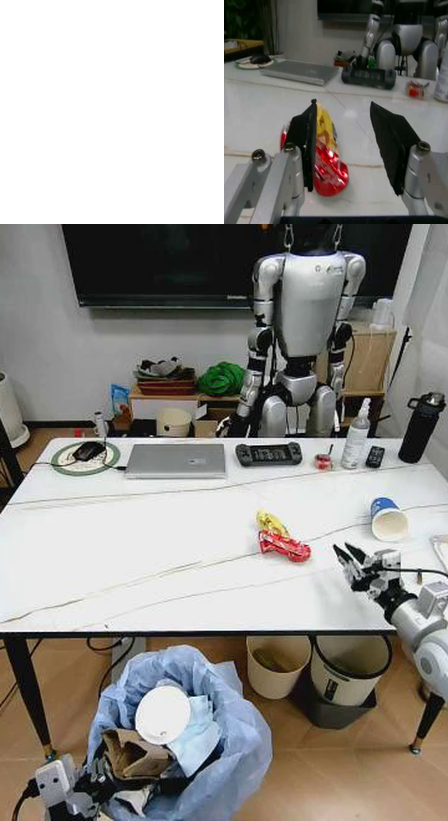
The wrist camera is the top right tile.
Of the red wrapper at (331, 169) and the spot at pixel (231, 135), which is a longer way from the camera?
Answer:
The spot at pixel (231, 135) is further.
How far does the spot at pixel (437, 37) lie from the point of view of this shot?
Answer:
It's roughly 83.6cm from the lens.
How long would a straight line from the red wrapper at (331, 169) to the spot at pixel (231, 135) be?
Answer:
Best guess: 27.1cm.
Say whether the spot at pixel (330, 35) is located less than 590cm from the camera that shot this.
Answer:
yes
